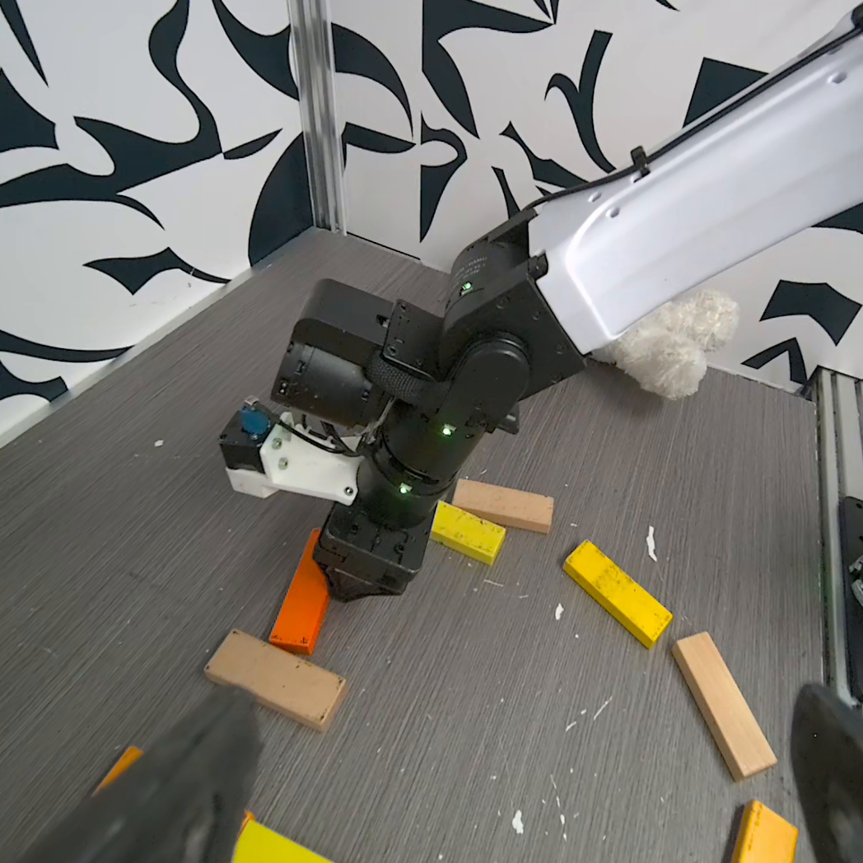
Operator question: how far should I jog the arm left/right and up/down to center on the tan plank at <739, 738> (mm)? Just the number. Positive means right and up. [160, -278]
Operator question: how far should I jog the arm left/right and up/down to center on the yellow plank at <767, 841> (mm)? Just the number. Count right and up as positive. [161, -294]
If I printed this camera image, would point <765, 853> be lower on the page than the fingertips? yes
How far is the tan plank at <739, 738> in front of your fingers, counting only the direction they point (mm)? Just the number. 184
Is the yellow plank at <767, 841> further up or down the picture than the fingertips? down
